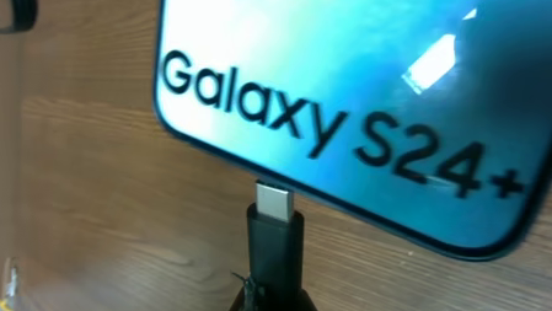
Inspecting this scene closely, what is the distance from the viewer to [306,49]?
6.4 cm

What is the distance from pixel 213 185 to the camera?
0.433 m

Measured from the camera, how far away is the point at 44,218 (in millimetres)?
668

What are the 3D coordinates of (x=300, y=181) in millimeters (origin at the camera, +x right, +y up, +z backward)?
(4, -4, -69)

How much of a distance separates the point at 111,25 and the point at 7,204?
41.8 cm

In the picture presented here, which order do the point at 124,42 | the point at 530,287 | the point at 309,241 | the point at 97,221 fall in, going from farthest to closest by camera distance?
1. the point at 97,221
2. the point at 124,42
3. the point at 309,241
4. the point at 530,287

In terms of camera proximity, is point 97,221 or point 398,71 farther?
point 97,221

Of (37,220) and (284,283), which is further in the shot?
(37,220)

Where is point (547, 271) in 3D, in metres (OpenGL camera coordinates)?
(0.178, -0.076, -0.253)

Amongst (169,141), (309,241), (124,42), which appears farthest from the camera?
(124,42)

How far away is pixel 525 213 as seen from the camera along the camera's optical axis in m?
0.052

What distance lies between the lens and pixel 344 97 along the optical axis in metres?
0.062

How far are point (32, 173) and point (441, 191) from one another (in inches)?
30.51

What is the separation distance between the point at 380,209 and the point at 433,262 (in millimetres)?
266

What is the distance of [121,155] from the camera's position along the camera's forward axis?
0.535 meters

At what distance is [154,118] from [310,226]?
249 millimetres

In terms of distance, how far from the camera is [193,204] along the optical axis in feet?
1.484

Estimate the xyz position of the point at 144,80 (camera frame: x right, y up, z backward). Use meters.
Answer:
(-0.164, 0.094, -0.503)

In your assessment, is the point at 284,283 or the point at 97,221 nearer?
the point at 284,283

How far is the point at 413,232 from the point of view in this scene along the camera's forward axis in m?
0.061

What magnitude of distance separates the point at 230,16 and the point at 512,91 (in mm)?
46

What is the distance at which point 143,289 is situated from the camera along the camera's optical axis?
0.512m
